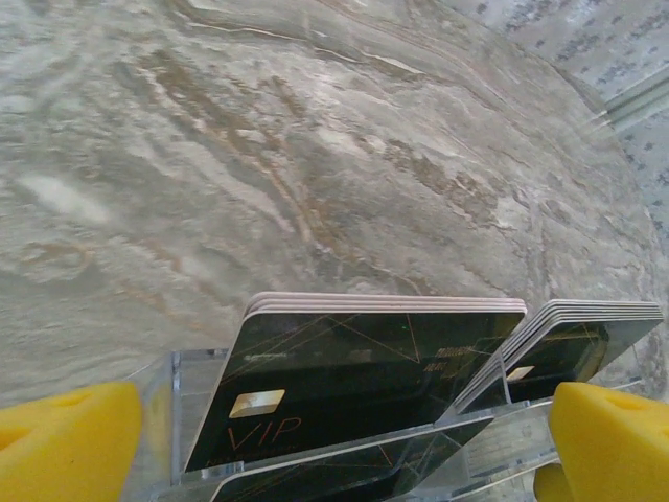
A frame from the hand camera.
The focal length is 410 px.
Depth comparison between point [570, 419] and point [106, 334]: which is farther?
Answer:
My answer is point [106, 334].
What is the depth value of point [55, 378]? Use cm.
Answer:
Close to 14.3 cm.
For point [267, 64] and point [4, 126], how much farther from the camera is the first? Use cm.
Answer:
It's 9.0 cm deeper.
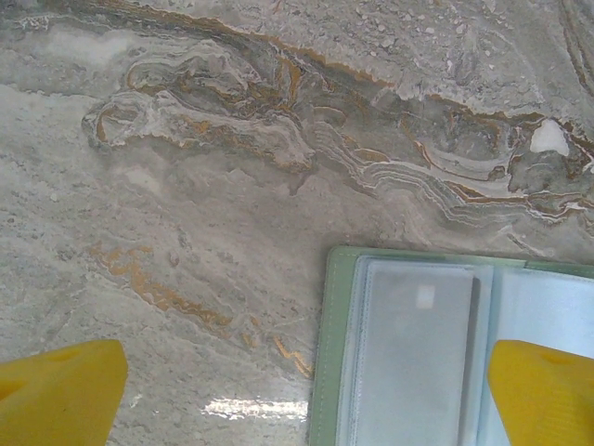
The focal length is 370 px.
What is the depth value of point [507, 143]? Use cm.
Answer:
Close to 18.3 cm.
